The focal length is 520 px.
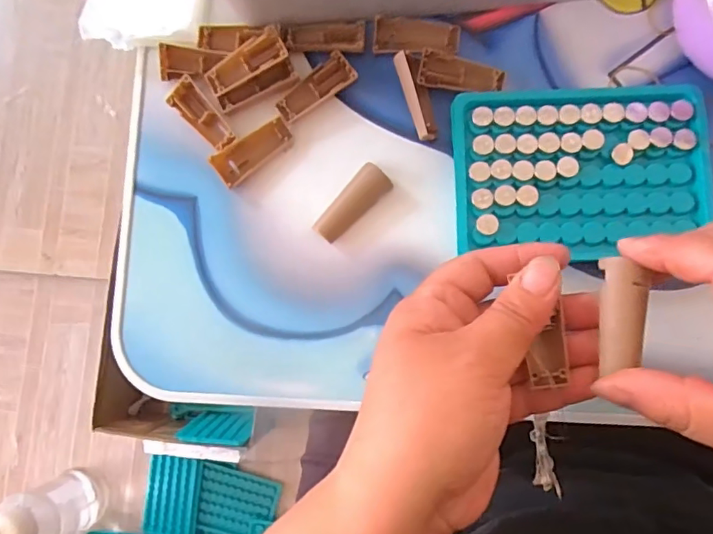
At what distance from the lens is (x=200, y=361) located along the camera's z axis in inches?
11.61

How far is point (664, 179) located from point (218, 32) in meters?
0.266

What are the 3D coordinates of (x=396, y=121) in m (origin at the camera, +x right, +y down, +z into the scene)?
(0.024, -0.086, 0.305)

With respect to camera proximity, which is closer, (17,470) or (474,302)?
(474,302)

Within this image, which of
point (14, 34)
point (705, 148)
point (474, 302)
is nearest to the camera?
point (474, 302)

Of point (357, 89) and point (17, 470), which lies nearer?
point (357, 89)

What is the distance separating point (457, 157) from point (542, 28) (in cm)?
9.9

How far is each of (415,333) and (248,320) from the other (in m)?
0.126

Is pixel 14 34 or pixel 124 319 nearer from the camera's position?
pixel 124 319

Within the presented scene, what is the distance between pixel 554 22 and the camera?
30.4cm

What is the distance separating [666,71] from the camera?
296 mm

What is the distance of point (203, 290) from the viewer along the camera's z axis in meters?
0.299

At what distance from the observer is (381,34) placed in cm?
30.3

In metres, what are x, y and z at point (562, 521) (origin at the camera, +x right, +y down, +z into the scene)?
(0.100, 0.123, 0.249)

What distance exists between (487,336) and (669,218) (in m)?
0.149

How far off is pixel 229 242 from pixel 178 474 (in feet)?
2.095

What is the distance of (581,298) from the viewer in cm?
22.7

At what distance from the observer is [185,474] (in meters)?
0.803

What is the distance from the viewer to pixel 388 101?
30.5 cm

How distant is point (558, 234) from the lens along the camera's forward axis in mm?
274

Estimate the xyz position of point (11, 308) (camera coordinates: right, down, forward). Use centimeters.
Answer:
(-57.5, 6.9, 86.0)

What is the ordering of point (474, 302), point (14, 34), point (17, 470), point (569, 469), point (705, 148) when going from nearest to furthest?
point (474, 302)
point (705, 148)
point (569, 469)
point (17, 470)
point (14, 34)

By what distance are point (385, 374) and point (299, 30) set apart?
0.216 metres
